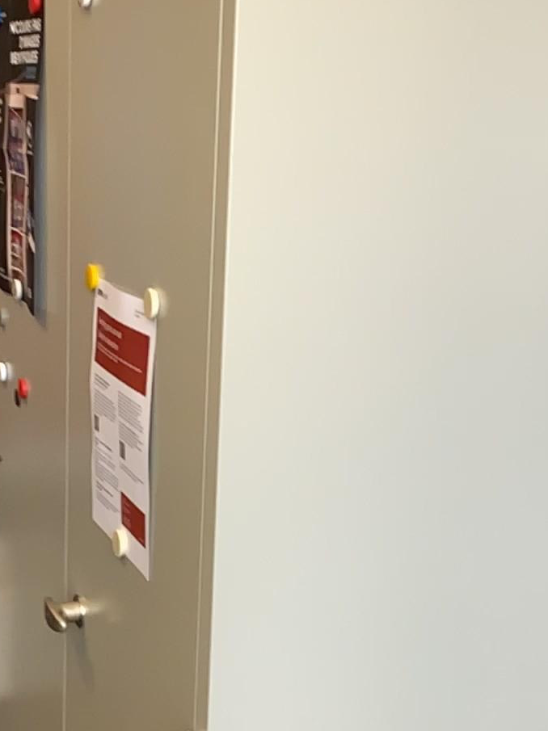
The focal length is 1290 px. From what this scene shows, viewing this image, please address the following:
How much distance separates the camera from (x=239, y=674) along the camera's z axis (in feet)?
3.97

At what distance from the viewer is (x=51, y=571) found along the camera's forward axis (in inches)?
67.8

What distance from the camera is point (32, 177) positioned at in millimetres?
1740

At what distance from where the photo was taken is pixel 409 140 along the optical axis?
1163 mm

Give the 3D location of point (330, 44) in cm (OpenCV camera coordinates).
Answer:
(5, -28, 111)

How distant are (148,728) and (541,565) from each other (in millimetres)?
447

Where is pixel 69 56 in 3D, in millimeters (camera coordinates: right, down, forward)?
(-246, -372, 1542)

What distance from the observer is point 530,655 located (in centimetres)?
135

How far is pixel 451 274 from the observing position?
122 centimetres

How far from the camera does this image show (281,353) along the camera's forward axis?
3.79 ft

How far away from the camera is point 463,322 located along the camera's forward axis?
1.23m

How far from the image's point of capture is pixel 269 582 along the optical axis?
1204 millimetres

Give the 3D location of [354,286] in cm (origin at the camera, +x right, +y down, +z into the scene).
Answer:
(7, -7, 117)
